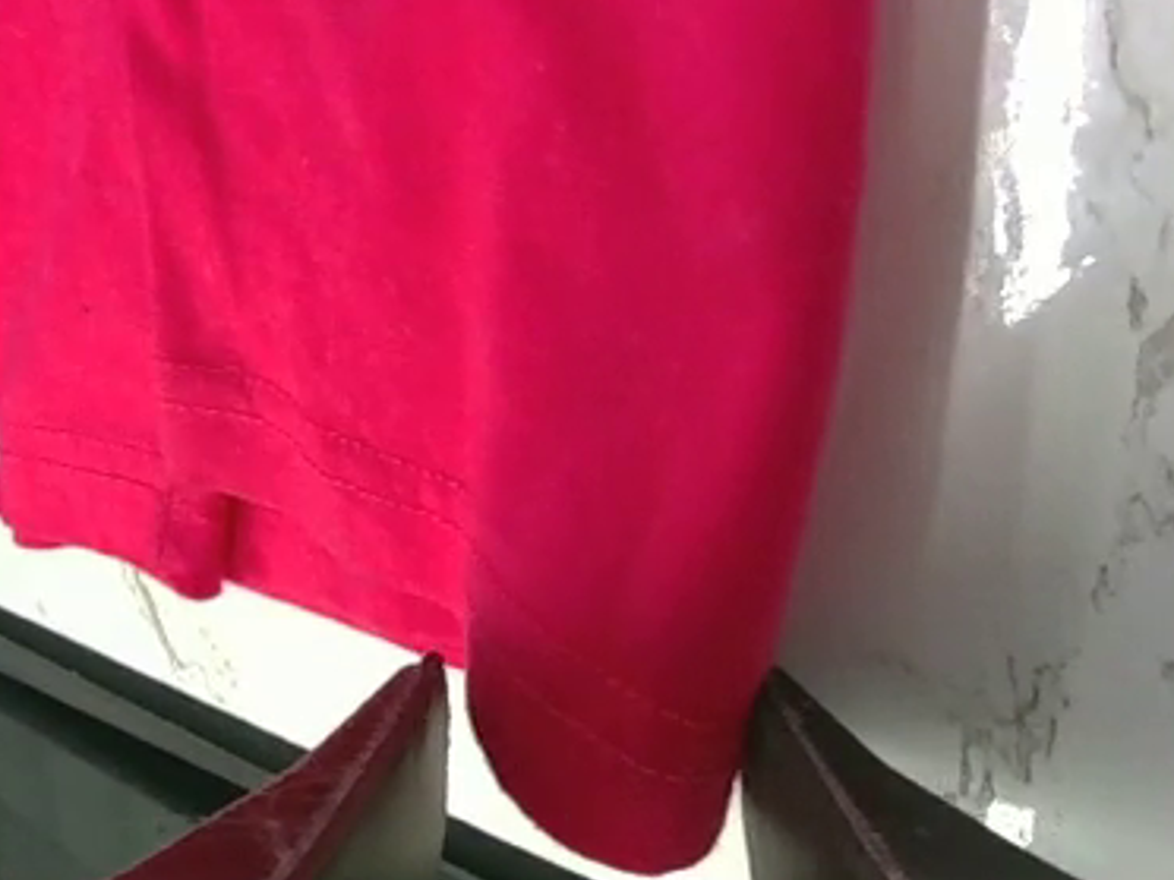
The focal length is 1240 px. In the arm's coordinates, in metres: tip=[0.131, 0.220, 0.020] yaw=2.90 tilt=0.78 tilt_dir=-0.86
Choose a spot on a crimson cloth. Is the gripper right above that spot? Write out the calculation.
Crimson cloth: at (367, 137)
Going straight down, the gripper lands at: (594, 691)
Gap right in the image ≈ -0.041 m
Gap up in the image ≈ 0.061 m
Image right, in the arm's axes = (cos(yaw), sin(yaw)) = (cos(2.90), sin(2.90)) = (-0.971, 0.239)
Image up, in the arm's axes = (-sin(yaw), cos(yaw)) = (-0.239, -0.971)
Move = gap right * image right + gap up * image up = -0.041 * (-0.971, 0.239) + 0.061 * (-0.239, -0.971) = (0.025, -0.069) m
Goal = tip + move = (0.131, 0.220) + (0.025, -0.069) = (0.156, 0.151) m
Distance to move = sqrt(0.025^2 + (-0.069)^2) = 0.073 m
Lined up (within 0.02 m)? 0.073 >= 0.02, so no
